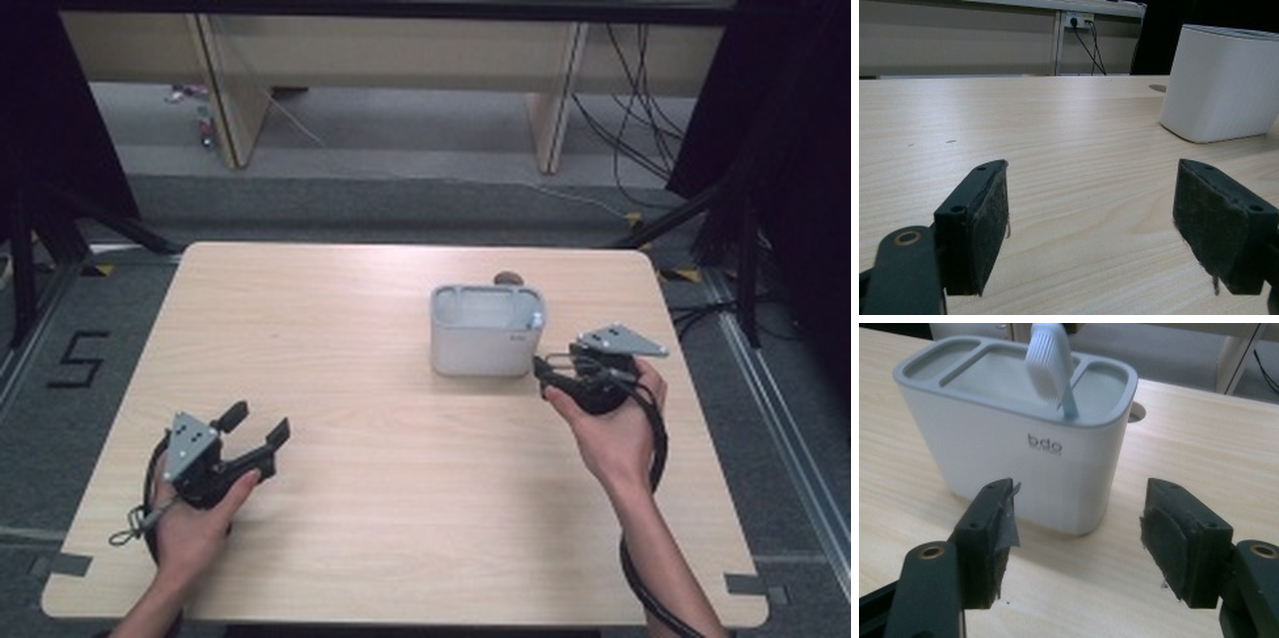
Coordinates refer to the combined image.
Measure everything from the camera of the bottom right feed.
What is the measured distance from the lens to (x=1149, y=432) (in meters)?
0.321

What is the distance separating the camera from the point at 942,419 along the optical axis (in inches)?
6.91

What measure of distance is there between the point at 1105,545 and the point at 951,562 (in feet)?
0.568

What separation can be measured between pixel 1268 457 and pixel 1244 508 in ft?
0.281

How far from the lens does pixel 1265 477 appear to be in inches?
11.10

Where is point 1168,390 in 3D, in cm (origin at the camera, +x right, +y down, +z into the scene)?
(13.0, -11.9, 38.2)

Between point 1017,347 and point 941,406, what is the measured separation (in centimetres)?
7.7

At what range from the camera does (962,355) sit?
21.5 cm

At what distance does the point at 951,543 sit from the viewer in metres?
0.068

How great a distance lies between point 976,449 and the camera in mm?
186

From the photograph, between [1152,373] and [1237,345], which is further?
[1152,373]

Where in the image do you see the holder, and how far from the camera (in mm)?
(1019, 455), 171 mm

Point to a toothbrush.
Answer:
[1050, 362]

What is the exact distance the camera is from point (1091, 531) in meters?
0.225

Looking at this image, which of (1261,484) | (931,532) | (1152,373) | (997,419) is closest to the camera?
(997,419)

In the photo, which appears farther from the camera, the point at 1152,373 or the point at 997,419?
the point at 1152,373

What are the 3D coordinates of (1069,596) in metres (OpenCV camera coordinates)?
(0.000, 0.080, 0.197)

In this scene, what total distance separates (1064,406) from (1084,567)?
12.3 centimetres

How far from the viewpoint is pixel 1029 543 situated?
0.223m
